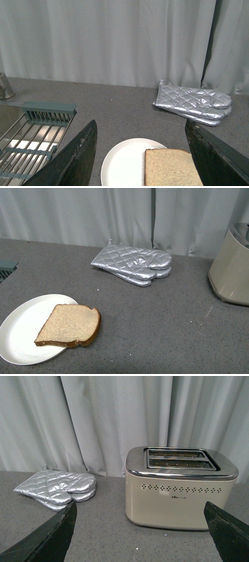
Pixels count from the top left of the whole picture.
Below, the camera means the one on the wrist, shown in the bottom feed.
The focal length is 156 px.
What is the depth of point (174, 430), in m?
0.536
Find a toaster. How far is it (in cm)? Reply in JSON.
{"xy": [179, 488], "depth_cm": 32.8}
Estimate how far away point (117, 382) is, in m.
0.445
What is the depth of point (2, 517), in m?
0.453
